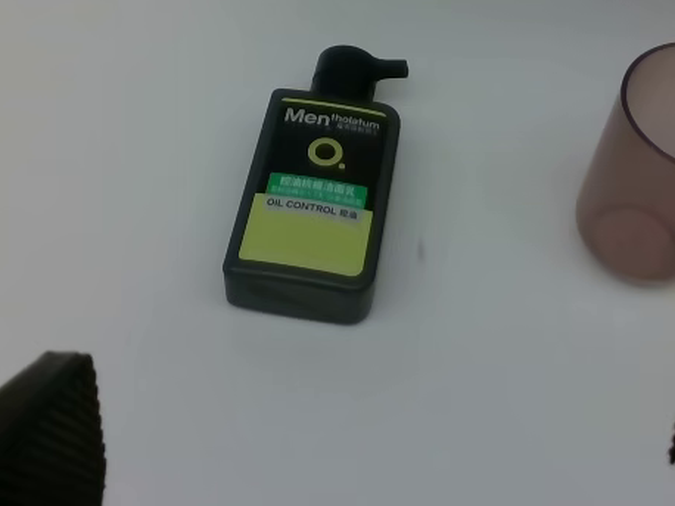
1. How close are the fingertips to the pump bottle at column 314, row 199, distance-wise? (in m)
0.263
